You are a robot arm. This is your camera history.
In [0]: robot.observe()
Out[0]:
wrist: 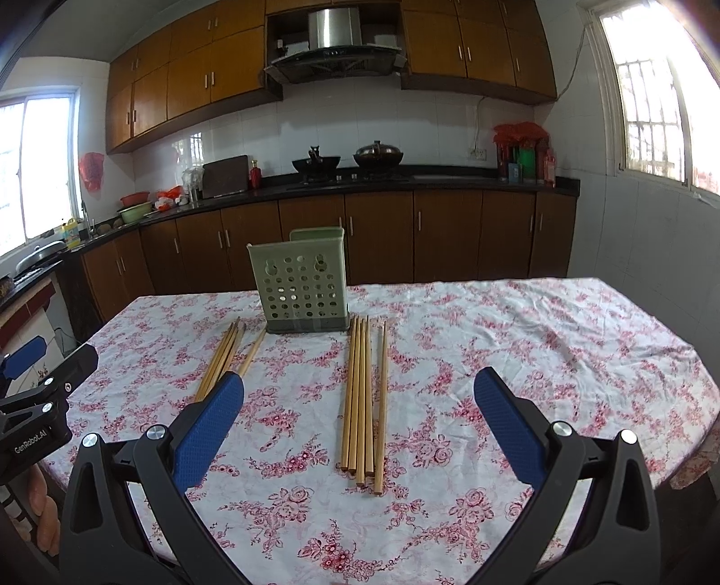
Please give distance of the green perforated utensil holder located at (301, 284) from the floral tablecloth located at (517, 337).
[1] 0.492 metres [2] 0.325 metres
[2]
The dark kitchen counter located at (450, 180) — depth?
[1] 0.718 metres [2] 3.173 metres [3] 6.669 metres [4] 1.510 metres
[4]
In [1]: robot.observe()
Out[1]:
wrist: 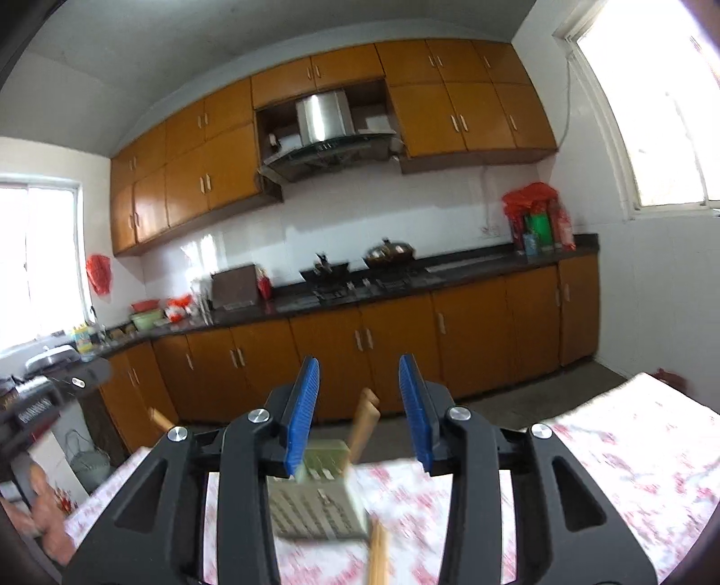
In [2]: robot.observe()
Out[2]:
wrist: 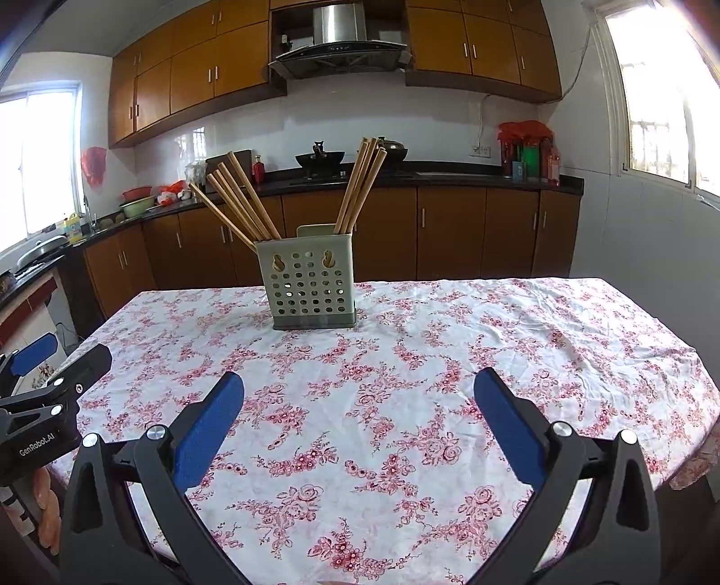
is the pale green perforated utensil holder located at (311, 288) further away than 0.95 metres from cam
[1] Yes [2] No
[2]
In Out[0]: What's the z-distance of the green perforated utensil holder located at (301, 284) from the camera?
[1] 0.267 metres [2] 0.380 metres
[2]
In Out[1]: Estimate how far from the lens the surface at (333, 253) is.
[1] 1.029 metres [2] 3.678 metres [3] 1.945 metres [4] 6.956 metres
[3]
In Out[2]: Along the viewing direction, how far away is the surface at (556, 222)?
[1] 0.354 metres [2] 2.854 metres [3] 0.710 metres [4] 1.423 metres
[4]
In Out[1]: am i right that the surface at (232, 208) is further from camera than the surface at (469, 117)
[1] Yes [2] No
[1]
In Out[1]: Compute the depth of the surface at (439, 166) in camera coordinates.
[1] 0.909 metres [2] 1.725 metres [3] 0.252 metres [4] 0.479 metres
[2]
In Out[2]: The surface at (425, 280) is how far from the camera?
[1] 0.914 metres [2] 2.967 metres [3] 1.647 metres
[3]
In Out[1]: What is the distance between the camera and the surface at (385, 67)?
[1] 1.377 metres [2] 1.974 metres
[1]
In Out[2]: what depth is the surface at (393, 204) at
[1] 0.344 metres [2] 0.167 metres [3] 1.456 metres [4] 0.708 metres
[3]
